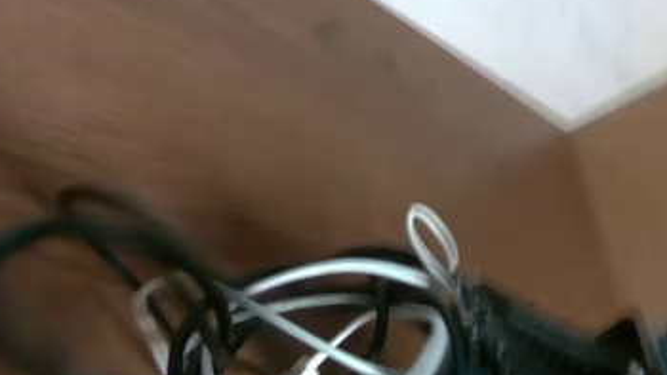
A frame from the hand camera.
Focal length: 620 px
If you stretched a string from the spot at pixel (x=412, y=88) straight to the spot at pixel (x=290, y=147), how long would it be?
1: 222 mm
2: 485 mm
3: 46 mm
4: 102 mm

1: 222 mm

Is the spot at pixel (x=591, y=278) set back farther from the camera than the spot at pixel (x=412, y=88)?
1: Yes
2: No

1: Yes

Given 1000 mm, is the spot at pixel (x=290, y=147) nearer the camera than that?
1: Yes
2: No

1: Yes

